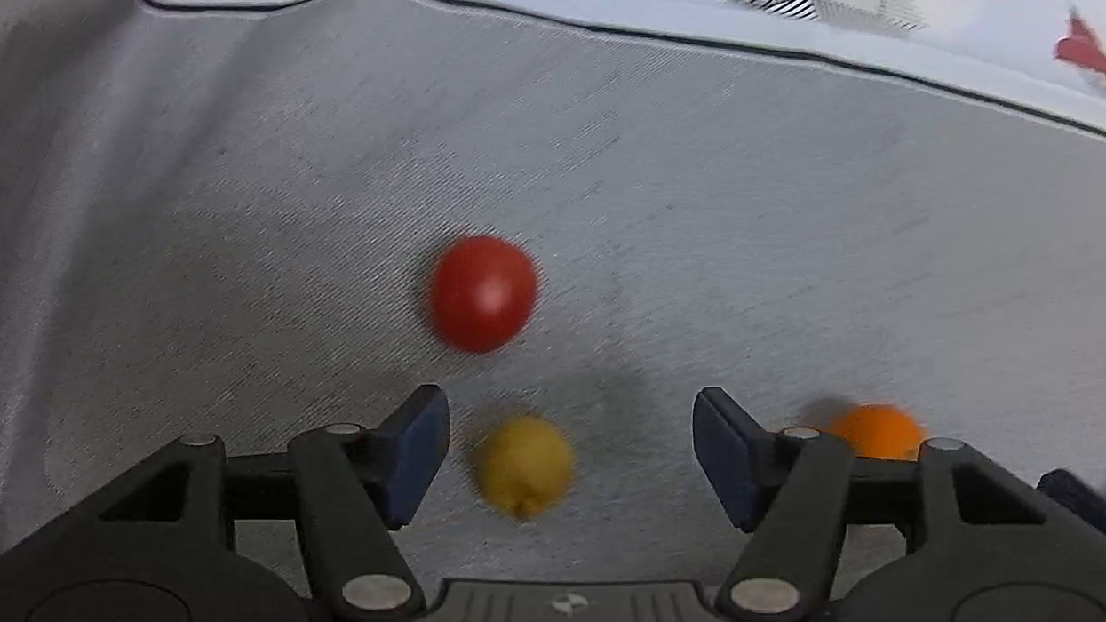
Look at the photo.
Q: I need to know which of the grey cloth at (x=150, y=226) and the yellow fruit at (x=526, y=458) is farther from the camera.
A: The grey cloth.
Q: How much is the width of the red tomato at (x=486, y=282) in centimetres?
A: About 3.0 centimeters.
Q: camera to the red tomato at (x=486, y=282) distance pls
Answer in centimetres.
A: About 18.2 centimeters.
